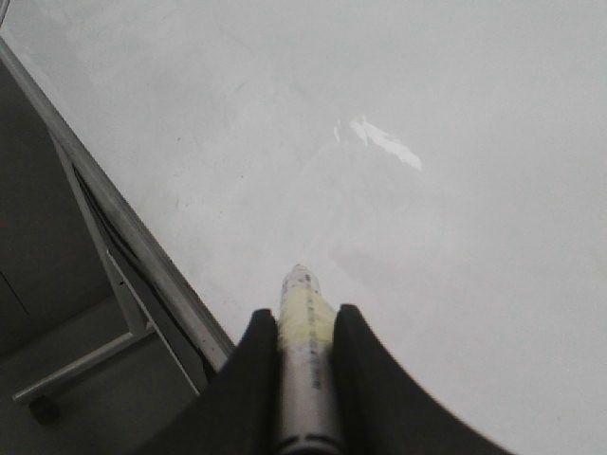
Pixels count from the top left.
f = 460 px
Q1. distance from camera to the surface at x=159, y=433, in metres?
A1. About 0.066 m.

Q2. What's the distance to the surface at x=55, y=197 from the camera position, in metres?
A2. Roughly 0.988 m.

Q3. Find the distance between the surface at x=482, y=23 and the camera. Measure in metres.
A3. The camera is 0.205 m from the surface at x=482, y=23.

Q4. If you stretched a string from the surface at x=159, y=433 straight to the surface at x=55, y=197, how long would it be, in metres?
A4. About 1.057 m, straight-line.

Q5. Is it the surface at x=25, y=138 or the surface at x=18, y=336 that's farther from the camera?
A5. That's the surface at x=18, y=336.

